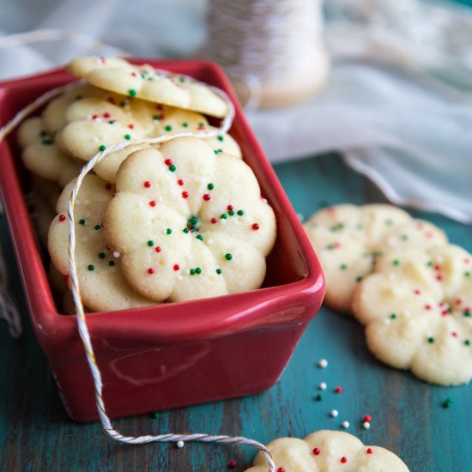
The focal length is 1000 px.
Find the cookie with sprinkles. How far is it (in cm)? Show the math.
Position in the image: (190, 223)
Endpoints: (118, 172), (263, 276)
Apparent size = √((263 - 118)² + (276 - 172)²) = 178 px
Real size ≈ 4.8 cm
Depth = focal length · real size / apparent size = 1000 · 4.8 / 178 = 27.0 cm
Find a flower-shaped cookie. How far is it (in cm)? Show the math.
Position in the image: (128, 126)
Endpoints: (57, 133), (227, 135)
Apparent size = √((227 - 57)² + (135 - 133)²) = 170 px
Real size ≈ 4.9 cm
Depth = focal length · real size / apparent size = 1000 · 4.9 / 170 = 28.8 cm
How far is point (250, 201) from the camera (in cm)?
27.4
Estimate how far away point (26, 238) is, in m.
0.266
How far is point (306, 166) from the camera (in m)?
0.387
